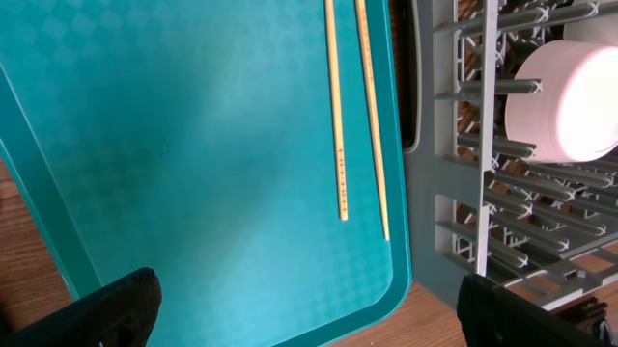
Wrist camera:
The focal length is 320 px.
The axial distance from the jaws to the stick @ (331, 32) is 22 centimetres.
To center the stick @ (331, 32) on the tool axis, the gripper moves 2 centimetres right and 6 centimetres up.
